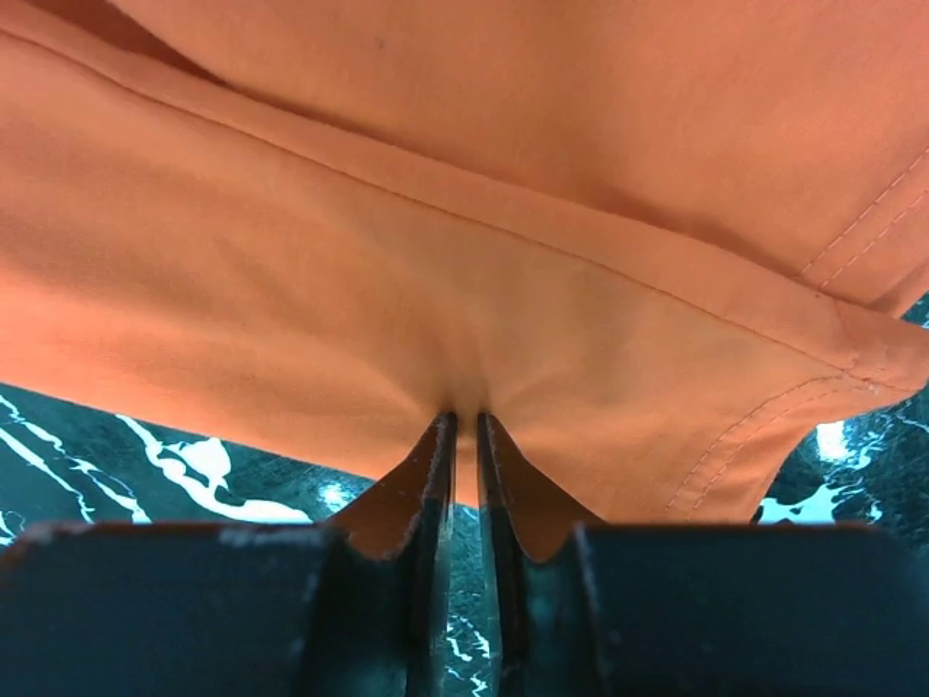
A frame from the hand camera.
- Which side would I find the pinched orange cloth at (x=624, y=225) on relative to my fingers, left or right?
= right
- How far forward is the pinched orange cloth at (x=624, y=225), measured from the fingertips along where the gripper points? Use cm.
= 1.3
